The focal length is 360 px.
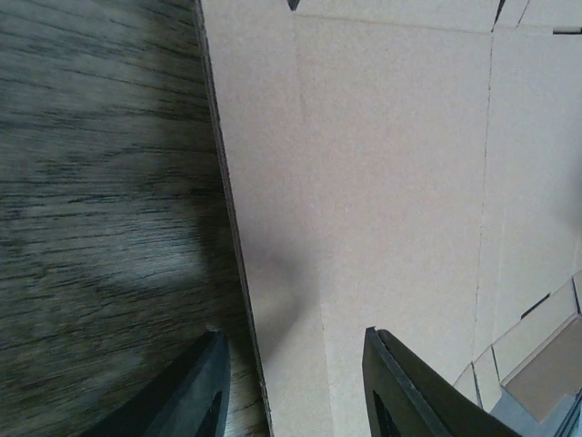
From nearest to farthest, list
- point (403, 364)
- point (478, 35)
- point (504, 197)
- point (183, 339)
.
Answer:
1. point (403, 364)
2. point (183, 339)
3. point (478, 35)
4. point (504, 197)

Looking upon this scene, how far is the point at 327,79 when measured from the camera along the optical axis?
10.6 centimetres

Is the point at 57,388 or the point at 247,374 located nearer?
the point at 57,388

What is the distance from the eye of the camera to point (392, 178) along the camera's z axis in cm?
13.3

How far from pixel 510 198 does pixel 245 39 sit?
0.19m

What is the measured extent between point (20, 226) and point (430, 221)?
14.3 cm

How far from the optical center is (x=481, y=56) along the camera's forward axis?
0.16 metres

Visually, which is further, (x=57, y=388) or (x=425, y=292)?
(x=425, y=292)

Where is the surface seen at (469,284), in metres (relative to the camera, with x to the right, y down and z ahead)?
(0.094, 0.034, 0.191)

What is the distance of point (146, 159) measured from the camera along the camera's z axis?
0.08 metres

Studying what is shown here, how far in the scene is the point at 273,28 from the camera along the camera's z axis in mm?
84

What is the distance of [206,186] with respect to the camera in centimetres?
9.2

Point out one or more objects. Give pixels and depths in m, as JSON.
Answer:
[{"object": "sheet", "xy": [391, 164], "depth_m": 0.132}]

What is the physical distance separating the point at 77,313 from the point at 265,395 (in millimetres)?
58

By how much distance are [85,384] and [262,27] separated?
8.9 cm

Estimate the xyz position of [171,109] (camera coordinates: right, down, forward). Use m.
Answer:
(-0.029, -0.026, 0.084)

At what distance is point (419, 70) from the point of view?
0.437 ft

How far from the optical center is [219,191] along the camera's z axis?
9.5 centimetres
